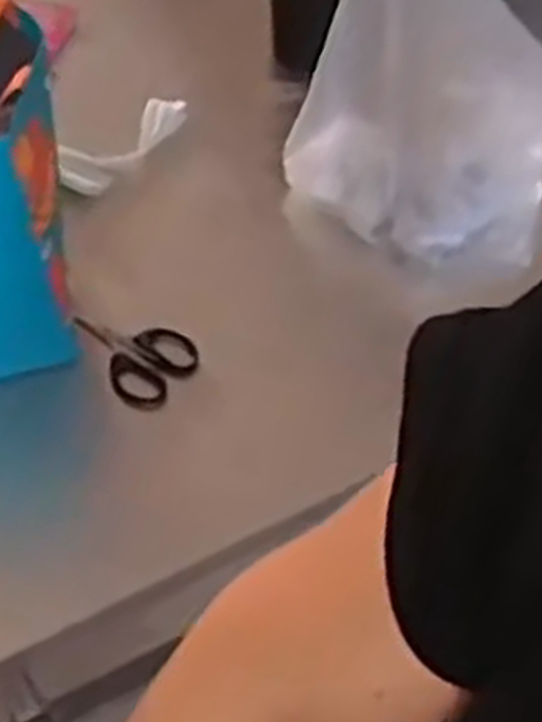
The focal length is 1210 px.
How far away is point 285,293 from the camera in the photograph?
0.99m

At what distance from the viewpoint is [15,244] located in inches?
30.98

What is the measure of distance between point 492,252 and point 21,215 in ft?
1.29

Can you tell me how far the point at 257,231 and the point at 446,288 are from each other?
0.543 feet

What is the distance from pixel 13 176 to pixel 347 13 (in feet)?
1.15

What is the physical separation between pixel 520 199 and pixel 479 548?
691 millimetres

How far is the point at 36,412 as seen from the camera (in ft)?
3.17

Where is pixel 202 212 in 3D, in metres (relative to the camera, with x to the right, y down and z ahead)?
(-0.059, -0.128, 1.031)

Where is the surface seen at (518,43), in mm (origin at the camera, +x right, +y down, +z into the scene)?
(202, -262, 998)

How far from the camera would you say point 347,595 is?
1.358 ft

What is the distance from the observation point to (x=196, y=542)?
100.3 cm

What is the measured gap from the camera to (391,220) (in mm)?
1004

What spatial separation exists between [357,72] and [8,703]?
589 millimetres

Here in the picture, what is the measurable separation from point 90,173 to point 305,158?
188 mm

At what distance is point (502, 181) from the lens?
0.98 m

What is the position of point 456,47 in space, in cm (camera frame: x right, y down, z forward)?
(15.1, -25.8, 99.4)

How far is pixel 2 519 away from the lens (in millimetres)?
1012

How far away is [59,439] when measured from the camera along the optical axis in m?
0.99
